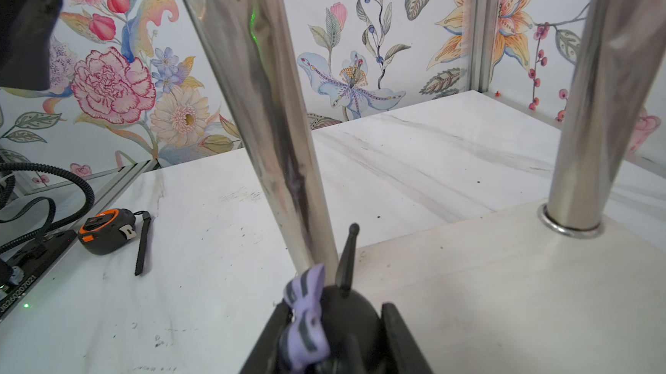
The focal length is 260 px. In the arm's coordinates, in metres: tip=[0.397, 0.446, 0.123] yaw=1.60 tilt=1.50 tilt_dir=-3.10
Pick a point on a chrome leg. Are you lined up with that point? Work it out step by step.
Chrome leg: at (261, 113)
Where the gripper would land if lowered straight down: (330, 316)
Gap right in the image ~ -0.015 m
Gap up in the image ~ 0.036 m
Image right, in the arm's axes = (cos(yaw), sin(yaw)) = (cos(1.60), sin(1.60)) = (-0.029, 1.000)
Image up, in the arm's axes = (-sin(yaw), cos(yaw)) = (-1.000, -0.029)
Move = gap right * image right + gap up * image up = -0.015 * (-0.029, 1.000) + 0.036 * (-1.000, -0.029) = (-0.036, -0.016) m
Goal = tip + move = (0.397, 0.446) + (-0.036, -0.016) = (0.361, 0.430) m
Distance to move = sqrt((-0.036)**2 + (-0.016)**2) = 0.039 m
Lined up (within 0.02 m)? 0.039 >= 0.02, so no
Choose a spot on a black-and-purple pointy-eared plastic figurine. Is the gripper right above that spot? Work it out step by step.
Black-and-purple pointy-eared plastic figurine: at (334, 334)
Where the gripper would land if lowered straight down: (330, 316)
Gap right in the image ~ 0.004 m
Gap up in the image ~ -0.015 m
Image right, in the arm's axes = (cos(yaw), sin(yaw)) = (cos(1.60), sin(1.60)) = (-0.029, 1.000)
Image up, in the arm's axes = (-sin(yaw), cos(yaw)) = (-1.000, -0.029)
Move = gap right * image right + gap up * image up = 0.004 * (-0.029, 1.000) + (-0.015) * (-1.000, -0.029) = (0.015, 0.004) m
Goal = tip + move = (0.397, 0.446) + (0.015, 0.004) = (0.412, 0.450) m
Distance to move = sqrt(0.015**2 + 0.004**2) = 0.016 m
Lined up (within 0.02 m)? 0.016 < 0.02, so yes
